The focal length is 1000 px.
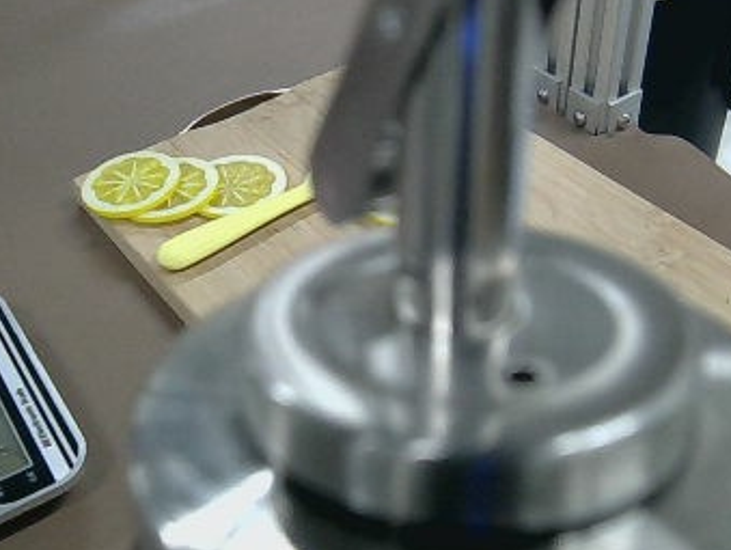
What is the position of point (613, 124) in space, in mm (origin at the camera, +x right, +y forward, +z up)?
(148, 607, 90)

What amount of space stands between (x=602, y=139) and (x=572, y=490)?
1.610 feet

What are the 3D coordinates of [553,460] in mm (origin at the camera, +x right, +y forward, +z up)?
(26, 141, -26)

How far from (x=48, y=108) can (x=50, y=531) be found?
0.352 meters

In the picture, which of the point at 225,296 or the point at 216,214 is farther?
the point at 216,214

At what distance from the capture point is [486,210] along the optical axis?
0.146 metres

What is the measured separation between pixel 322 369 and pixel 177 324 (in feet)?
1.210

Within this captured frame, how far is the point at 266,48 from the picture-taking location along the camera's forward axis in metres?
0.722

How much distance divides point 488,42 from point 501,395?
5.1 cm

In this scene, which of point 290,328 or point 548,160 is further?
point 548,160

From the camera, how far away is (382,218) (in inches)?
18.33

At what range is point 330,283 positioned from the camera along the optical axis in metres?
0.171

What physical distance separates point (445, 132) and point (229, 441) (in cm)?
6.1

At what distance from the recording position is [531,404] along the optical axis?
0.482 ft

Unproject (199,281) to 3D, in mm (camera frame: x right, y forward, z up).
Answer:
(-85, 507, -3)

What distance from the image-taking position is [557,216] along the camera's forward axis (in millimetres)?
532

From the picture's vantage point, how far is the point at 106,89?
0.692 metres

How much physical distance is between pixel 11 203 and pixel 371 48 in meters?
0.502

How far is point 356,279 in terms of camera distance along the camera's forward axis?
0.562 feet

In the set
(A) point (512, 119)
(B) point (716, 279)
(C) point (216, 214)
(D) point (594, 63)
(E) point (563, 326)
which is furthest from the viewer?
(D) point (594, 63)

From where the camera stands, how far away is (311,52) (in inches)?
28.17

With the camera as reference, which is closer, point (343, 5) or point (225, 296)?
point (225, 296)

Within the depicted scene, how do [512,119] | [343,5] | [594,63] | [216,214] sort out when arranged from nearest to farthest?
[512,119] < [216,214] < [594,63] < [343,5]
